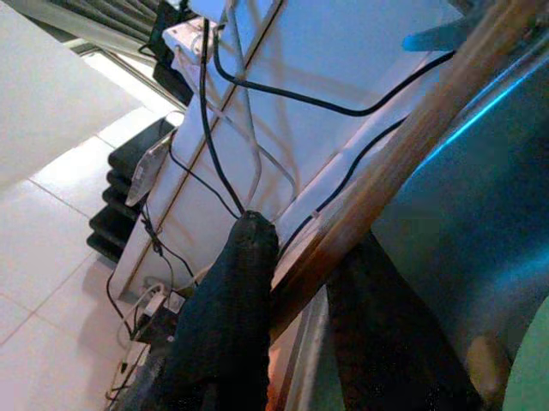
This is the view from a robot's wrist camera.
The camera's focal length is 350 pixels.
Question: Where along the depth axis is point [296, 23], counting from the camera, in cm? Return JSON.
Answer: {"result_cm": 36.1}

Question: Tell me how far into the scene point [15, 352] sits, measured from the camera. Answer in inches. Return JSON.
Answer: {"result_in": 28.6}

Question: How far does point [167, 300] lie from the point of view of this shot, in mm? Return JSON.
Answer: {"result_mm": 714}

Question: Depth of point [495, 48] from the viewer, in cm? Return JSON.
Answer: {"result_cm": 8.8}

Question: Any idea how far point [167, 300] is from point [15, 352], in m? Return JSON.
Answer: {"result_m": 0.344}

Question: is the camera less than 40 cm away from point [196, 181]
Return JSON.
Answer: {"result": false}

